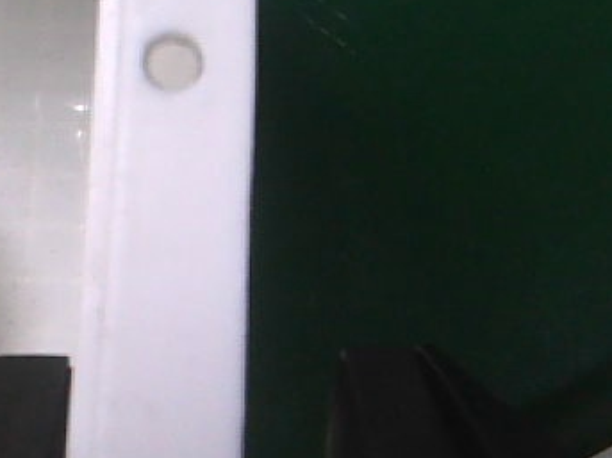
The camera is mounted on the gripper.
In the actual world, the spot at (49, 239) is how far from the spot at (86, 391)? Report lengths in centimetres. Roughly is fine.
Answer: The distance is about 22cm.
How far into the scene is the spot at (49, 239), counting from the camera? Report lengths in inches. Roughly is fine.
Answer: I'd estimate 12in.
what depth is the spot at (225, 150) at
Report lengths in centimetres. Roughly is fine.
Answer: Around 9cm.
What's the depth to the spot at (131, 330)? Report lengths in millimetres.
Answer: Roughly 90mm.
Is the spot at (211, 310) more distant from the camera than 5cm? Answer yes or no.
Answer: Yes.
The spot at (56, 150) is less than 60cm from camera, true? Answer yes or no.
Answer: Yes.
